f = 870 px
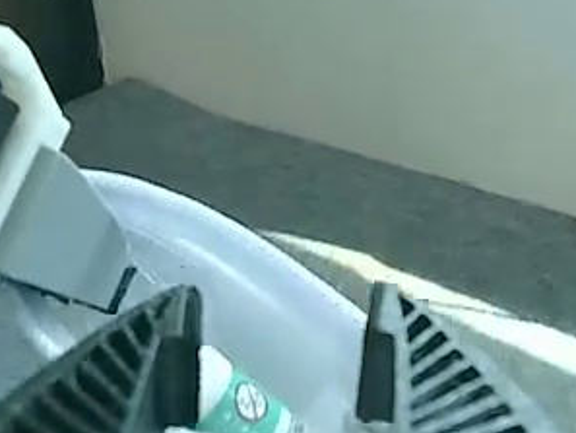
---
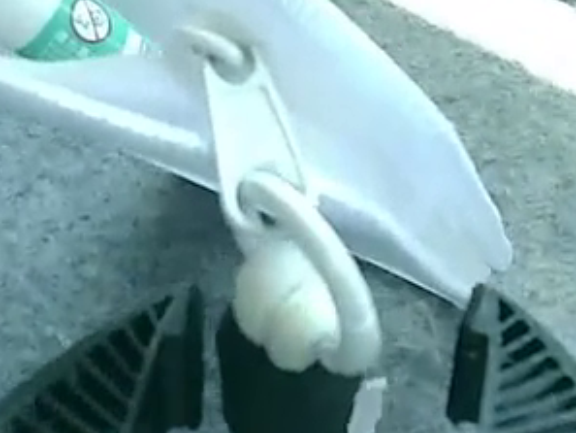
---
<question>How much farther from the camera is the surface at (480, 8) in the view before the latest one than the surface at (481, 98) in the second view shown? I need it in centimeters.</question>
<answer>18.0 centimeters</answer>
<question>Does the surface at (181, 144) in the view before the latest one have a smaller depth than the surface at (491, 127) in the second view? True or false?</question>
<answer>False</answer>
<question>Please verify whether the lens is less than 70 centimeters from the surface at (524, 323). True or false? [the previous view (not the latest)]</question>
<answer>True</answer>
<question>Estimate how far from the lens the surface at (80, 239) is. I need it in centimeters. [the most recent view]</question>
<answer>29.8 centimeters</answer>
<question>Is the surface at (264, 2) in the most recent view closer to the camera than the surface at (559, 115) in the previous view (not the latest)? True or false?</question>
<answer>True</answer>
